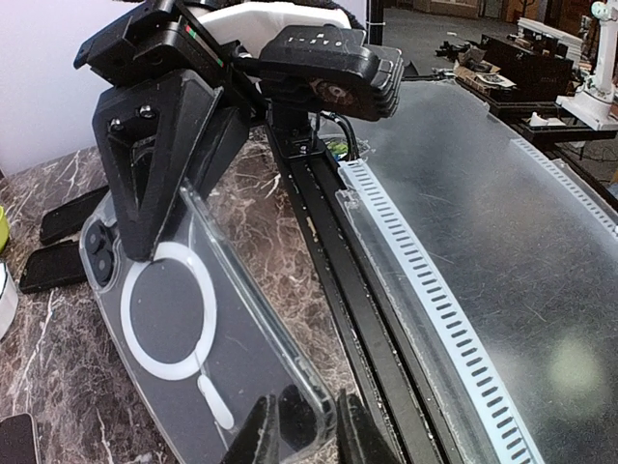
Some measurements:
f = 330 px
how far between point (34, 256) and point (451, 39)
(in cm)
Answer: 514.6 centimetres
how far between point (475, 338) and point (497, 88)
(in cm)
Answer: 299.3 centimetres
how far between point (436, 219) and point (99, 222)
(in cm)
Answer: 37.0 centimetres
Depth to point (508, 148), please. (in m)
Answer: 0.527 metres
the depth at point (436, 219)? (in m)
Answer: 0.396 metres
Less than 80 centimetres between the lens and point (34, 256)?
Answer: yes
